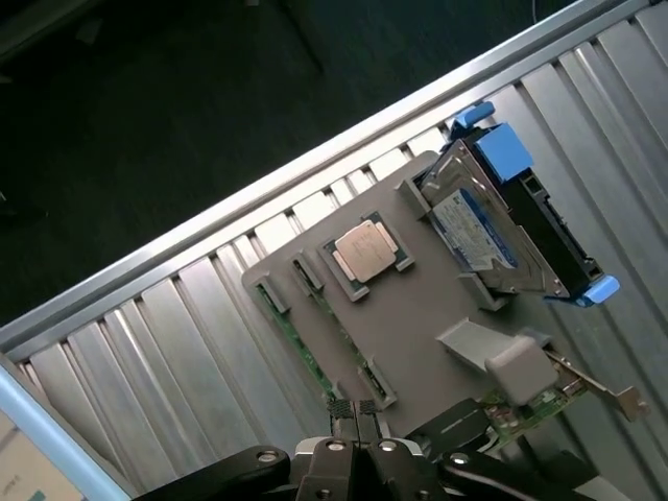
What is the distance between the camera and the point at (653, 299)? Reply in plain English. Answer: The point at (653, 299) sits about 36.0 cm away.
Depth reading at the point at (378, 242)? Reply in plain English. Answer: 34.9 cm or so.
Judging from the image, how far is the point at (48, 24) from the point at (105, 150)? Reply in plain English. Answer: Straight line: 39.0 cm.
If I'm looking through this camera, how far away is the point at (105, 150)? Reply in plain English. Answer: Estimated at 126.9 cm.
Looking at this photo, is the point at (627, 450) or the point at (48, 24) farther from where the picture was taken? Reply in plain English. Answer: The point at (48, 24) is farther.
Report the depth value at the point at (353, 233). Reply in plain English. Answer: 35.0 cm or so.
how far away is the point at (137, 395) from the camera in this shot
Reply in plain English. Answer: Around 36.7 cm.
